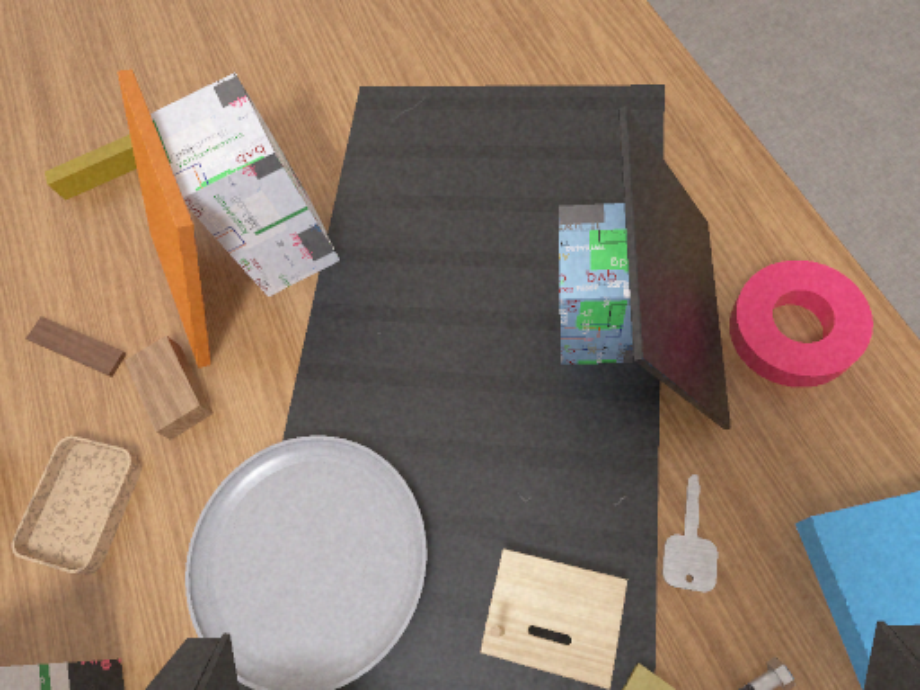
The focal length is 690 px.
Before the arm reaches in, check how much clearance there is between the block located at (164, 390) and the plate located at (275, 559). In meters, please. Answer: 0.045 m
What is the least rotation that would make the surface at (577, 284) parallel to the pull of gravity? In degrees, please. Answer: 90°
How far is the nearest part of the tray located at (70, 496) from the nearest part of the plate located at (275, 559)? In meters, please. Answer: 0.054 m
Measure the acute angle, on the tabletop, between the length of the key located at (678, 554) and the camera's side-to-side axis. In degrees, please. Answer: 80°
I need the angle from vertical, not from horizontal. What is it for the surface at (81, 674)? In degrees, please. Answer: 0°
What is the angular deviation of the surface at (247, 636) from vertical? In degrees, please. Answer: 89°
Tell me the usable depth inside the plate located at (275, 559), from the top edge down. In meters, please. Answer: 0.008 m
